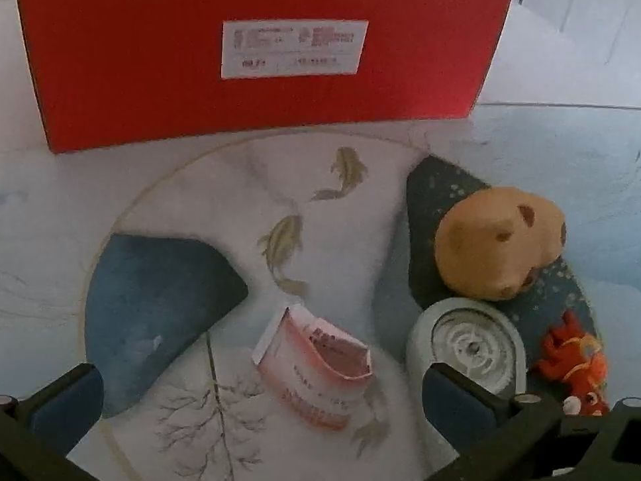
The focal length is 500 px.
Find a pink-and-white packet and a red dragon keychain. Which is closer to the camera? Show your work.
Pink-and-white packet: pixel (315, 370), depth ≈ 14.8 cm
Red dragon keychain: pixel (574, 362), depth ≈ 16.9 cm
Compare the depths: 14.8 < 16.9
Closer to the camera: pink-and-white packet
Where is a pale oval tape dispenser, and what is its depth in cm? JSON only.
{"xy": [467, 348], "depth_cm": 17.1}
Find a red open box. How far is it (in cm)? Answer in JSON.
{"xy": [261, 47], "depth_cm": 22.8}
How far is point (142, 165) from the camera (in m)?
0.245
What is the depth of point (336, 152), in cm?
26.2
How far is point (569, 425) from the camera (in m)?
0.083
